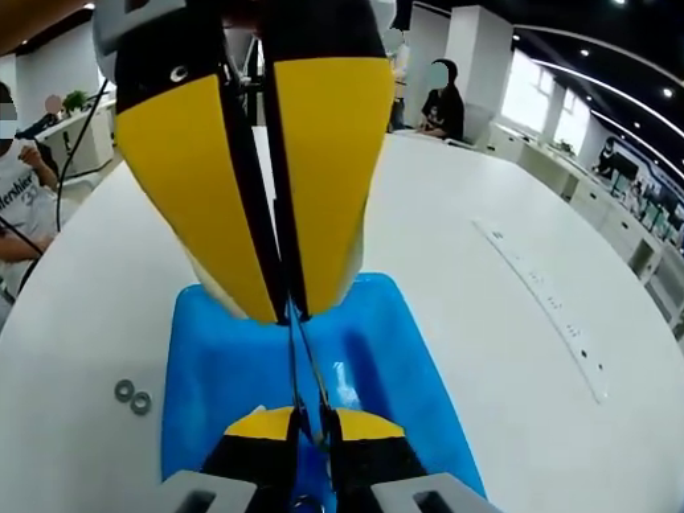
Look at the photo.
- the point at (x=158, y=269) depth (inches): 8.3
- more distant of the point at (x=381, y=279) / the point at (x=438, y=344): point at (x=438, y=344)
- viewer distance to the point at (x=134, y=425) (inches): 4.2
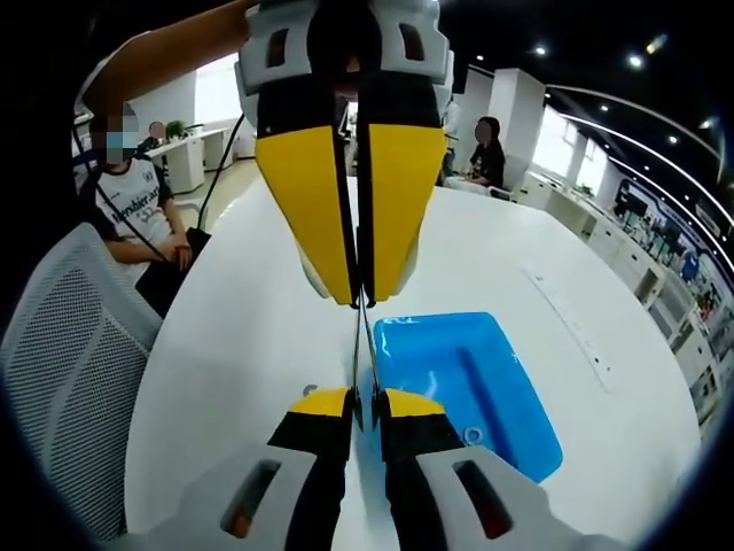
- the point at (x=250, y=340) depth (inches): 8.6
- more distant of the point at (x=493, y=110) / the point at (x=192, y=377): point at (x=493, y=110)
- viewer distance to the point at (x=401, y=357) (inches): 8.9
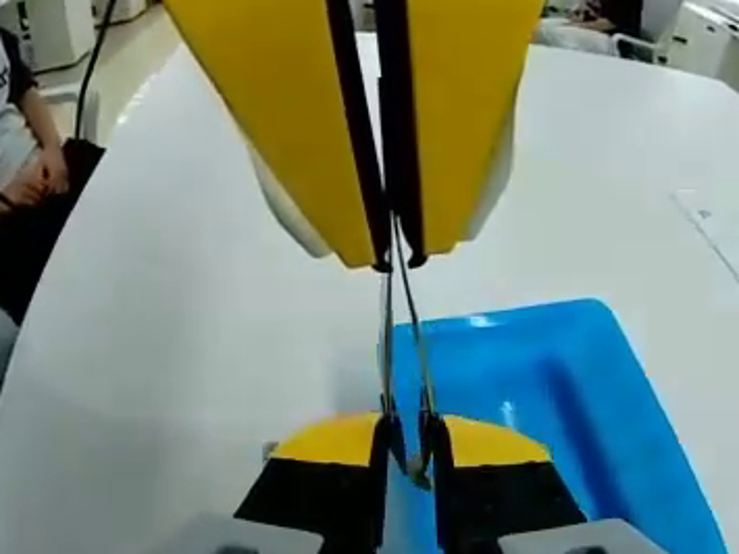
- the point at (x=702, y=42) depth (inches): 82.5
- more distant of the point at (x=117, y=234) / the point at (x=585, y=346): point at (x=117, y=234)
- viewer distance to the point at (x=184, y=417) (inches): 8.4
